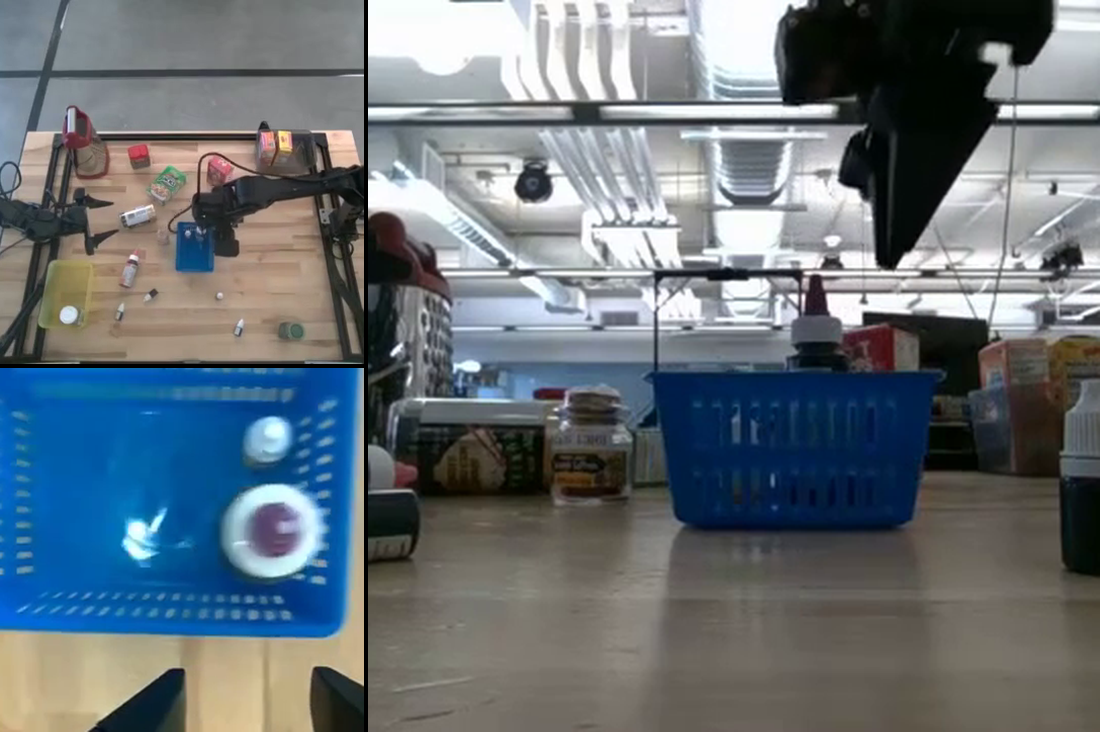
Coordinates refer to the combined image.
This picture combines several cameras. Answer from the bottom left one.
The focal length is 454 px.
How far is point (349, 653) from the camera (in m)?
0.238
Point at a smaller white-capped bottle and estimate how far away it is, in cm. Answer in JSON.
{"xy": [268, 439], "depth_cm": 17.6}
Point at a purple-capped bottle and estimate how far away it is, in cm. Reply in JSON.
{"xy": [269, 529], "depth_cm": 12.6}
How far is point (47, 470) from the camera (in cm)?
22.2
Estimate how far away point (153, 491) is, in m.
0.224
